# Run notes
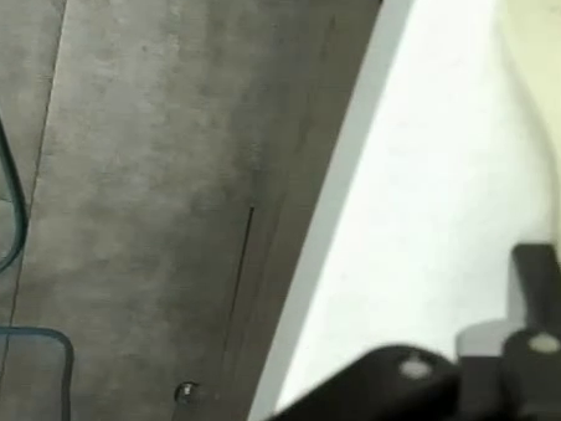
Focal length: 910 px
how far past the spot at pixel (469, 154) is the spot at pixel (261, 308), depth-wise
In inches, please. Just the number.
40.3

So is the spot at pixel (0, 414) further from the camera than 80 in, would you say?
nope

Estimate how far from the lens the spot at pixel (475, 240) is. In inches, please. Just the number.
6.4

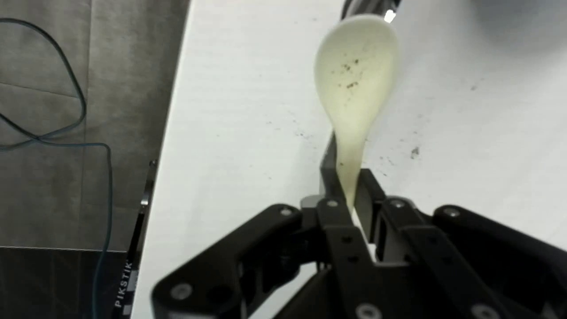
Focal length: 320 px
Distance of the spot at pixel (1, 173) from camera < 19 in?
nope

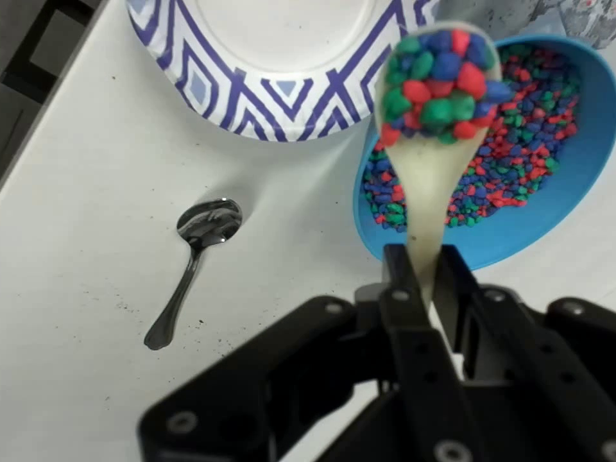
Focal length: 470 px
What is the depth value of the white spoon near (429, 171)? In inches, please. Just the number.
5.8

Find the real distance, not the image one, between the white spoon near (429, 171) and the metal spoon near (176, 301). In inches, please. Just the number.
11.4

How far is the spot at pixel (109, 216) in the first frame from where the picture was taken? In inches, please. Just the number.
44.8

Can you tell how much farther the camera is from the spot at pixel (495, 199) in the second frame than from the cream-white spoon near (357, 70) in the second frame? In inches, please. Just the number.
10.9

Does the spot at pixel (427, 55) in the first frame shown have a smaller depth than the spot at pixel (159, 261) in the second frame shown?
yep

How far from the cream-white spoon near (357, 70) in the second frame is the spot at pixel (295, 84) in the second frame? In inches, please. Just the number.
4.7

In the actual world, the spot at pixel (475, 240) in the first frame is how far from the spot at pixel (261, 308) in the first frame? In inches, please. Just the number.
40.3

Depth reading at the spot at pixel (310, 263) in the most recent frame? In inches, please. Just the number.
15.8

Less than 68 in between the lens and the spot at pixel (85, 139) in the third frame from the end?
yep

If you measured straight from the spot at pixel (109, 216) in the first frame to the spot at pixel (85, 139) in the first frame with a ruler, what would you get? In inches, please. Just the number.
4.0

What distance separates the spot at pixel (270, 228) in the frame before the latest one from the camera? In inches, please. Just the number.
4.3

